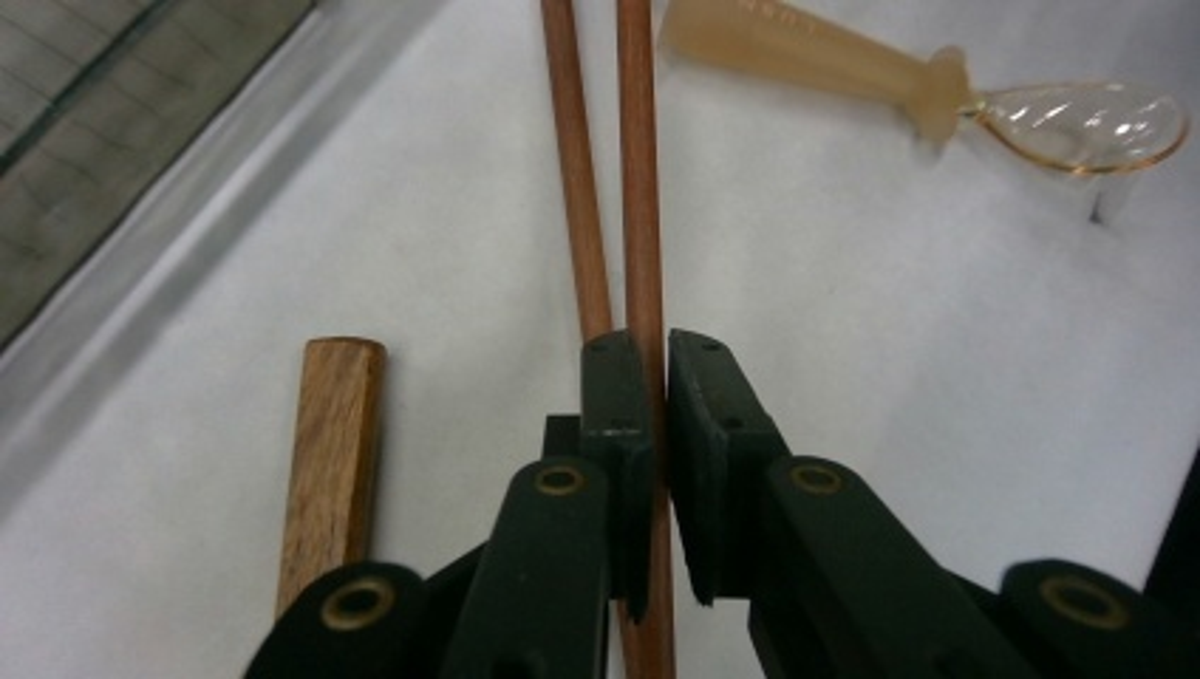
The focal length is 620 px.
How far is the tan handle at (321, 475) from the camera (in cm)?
11.6
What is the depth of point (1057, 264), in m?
0.156
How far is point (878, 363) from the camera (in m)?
0.147
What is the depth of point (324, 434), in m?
0.124
